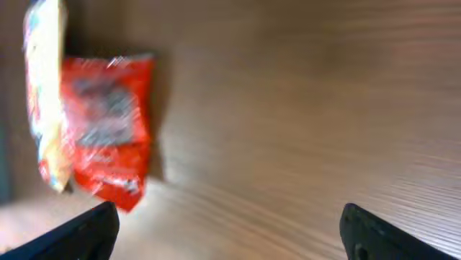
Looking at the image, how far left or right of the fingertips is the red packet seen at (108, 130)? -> Approximately 0.129 meters left.
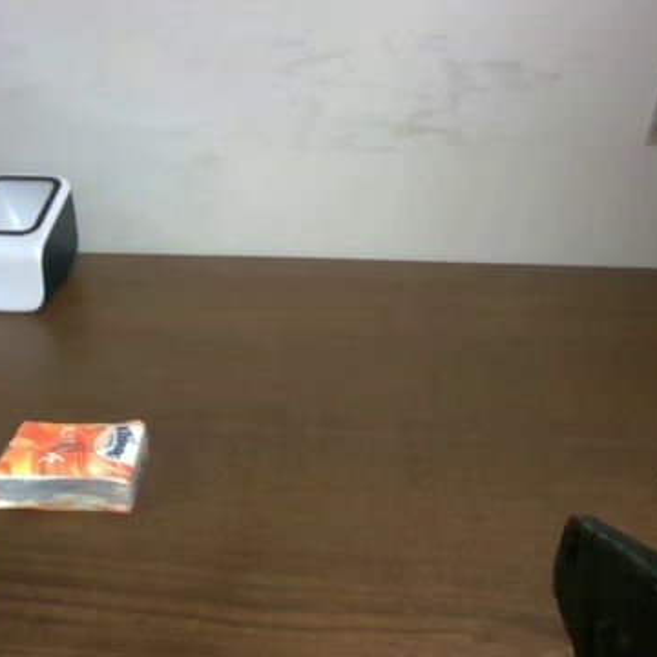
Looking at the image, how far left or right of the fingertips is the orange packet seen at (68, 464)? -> Approximately 0.105 meters left.
